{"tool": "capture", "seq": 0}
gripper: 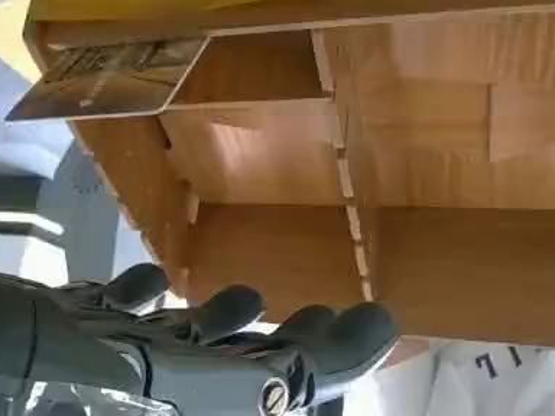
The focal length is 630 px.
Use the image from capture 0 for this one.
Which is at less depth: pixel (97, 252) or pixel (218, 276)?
Pixel (218, 276).
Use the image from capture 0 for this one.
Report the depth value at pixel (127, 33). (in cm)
19.2cm.
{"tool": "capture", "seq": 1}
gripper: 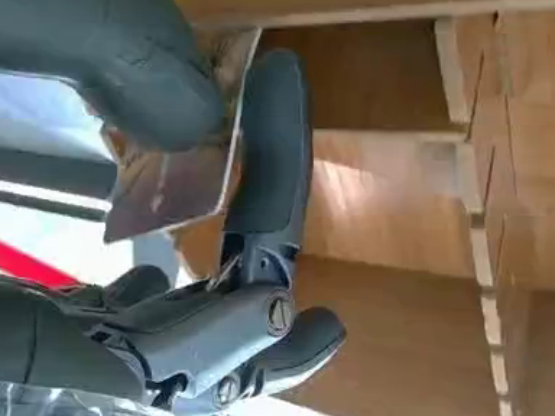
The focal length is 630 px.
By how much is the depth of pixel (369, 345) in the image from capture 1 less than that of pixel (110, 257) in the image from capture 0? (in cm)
104.5cm.
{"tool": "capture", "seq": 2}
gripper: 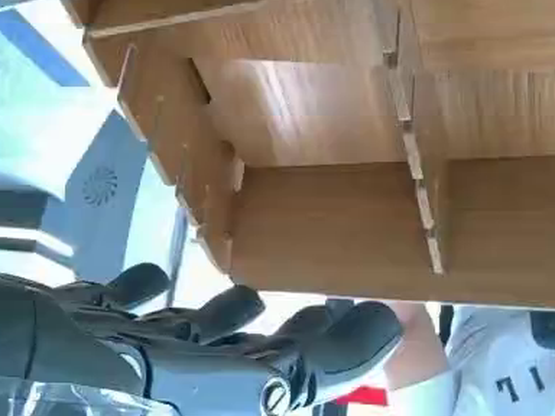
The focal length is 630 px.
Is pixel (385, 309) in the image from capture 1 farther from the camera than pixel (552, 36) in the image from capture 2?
Yes.
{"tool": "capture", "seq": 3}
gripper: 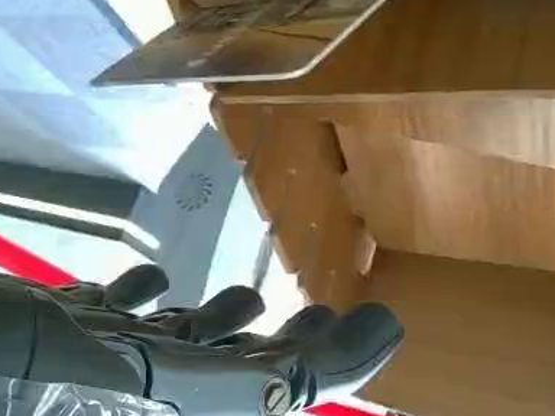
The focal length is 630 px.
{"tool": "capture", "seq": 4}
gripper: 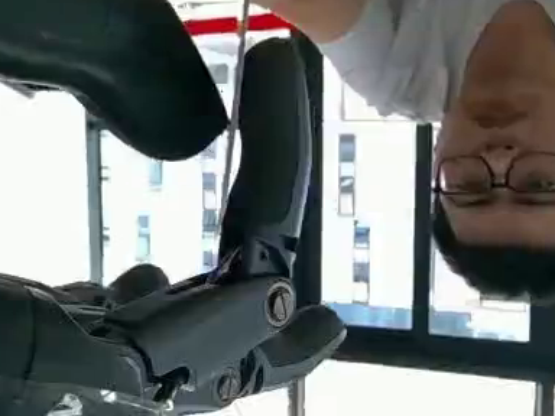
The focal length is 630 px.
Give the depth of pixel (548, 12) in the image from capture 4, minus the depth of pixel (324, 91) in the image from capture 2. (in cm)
50.9cm.
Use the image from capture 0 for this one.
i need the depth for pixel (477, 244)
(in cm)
29.3cm.
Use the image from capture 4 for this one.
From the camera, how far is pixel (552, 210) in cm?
63.4cm.
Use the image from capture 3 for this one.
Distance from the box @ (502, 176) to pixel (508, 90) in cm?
8.9cm.
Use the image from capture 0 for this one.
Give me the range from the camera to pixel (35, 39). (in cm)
20.2cm.
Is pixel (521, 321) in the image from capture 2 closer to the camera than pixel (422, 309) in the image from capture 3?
No.
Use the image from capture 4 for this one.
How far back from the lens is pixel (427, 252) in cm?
355.1cm.
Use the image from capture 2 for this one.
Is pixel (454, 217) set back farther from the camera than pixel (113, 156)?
No.
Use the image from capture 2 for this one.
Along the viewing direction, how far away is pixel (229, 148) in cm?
31.3cm.
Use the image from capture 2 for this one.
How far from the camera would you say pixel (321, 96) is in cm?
27.5cm.
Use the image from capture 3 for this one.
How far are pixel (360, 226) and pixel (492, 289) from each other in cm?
5.8cm.
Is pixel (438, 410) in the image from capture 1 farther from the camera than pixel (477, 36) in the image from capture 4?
No.
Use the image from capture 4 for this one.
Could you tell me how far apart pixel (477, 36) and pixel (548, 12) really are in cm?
8.6cm.
